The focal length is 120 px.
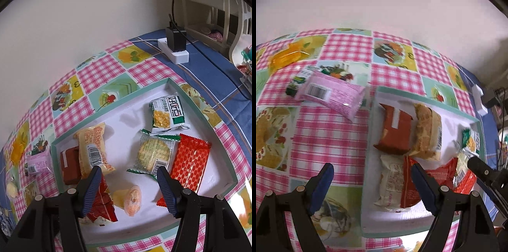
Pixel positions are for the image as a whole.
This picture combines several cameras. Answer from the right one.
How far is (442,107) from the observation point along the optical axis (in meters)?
0.23

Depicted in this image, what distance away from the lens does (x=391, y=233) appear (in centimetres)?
12.1

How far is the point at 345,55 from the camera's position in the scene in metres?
0.24

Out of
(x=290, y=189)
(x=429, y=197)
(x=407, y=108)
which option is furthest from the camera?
(x=407, y=108)

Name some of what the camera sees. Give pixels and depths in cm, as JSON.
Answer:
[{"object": "green pack", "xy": [302, 79], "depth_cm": 16.4}, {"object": "pink wrapped pack", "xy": [333, 95], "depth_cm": 15.9}, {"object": "orange jelly", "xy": [286, 56], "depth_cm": 16.9}, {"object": "worktop", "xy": [325, 135], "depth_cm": 16.9}]

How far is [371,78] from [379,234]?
0.28 meters

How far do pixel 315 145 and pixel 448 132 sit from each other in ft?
0.85

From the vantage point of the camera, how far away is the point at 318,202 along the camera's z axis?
62 millimetres

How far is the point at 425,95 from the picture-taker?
0.26m

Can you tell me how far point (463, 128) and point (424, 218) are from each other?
0.23 meters

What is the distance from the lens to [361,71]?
23.1 centimetres

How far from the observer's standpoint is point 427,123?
17.6 centimetres

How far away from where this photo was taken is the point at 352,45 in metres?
0.25

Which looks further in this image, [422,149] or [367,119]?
[367,119]

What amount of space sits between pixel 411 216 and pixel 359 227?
0.292 feet

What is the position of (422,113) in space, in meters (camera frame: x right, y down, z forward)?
(0.066, -0.021, 0.189)

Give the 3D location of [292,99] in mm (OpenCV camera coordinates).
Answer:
(-166, -53, 173)
